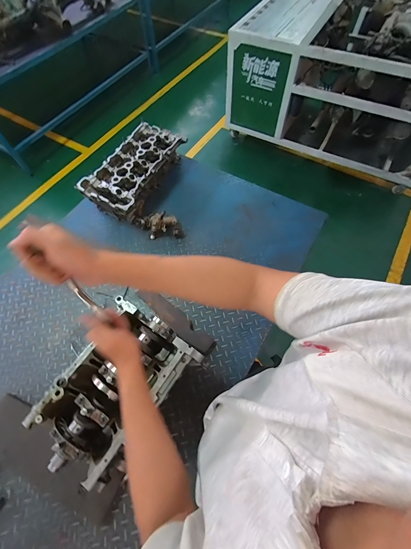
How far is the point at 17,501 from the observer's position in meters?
0.68

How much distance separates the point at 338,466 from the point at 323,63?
7.745 ft

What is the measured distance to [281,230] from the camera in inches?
42.11

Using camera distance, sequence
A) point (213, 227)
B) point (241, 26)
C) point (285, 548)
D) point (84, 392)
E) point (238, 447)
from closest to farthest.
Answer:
point (285, 548) < point (238, 447) < point (84, 392) < point (213, 227) < point (241, 26)

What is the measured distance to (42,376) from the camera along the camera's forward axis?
84.7 cm

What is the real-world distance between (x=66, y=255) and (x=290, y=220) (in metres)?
0.99

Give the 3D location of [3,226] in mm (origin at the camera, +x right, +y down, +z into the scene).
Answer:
(-1840, -440, 2191)

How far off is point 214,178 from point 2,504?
1369mm

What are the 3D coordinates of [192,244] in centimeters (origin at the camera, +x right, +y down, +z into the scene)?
(-5.9, -13.2, 106.7)

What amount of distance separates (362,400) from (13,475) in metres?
1.00

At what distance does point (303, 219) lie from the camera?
42.98 inches

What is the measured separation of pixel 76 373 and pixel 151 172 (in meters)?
0.87

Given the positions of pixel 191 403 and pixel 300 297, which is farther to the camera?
pixel 191 403

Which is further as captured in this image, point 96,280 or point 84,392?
point 84,392

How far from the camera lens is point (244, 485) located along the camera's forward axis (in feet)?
0.75

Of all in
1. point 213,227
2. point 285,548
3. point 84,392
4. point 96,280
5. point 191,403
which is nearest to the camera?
point 285,548

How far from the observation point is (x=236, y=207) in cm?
111.5

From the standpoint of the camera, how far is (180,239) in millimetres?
1084

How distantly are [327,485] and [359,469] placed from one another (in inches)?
1.03

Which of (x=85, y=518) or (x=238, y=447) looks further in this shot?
(x=85, y=518)

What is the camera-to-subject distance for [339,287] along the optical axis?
0.954 feet

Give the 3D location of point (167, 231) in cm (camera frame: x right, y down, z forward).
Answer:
(-17.0, -19.3, 108.1)

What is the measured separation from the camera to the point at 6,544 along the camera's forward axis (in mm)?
646
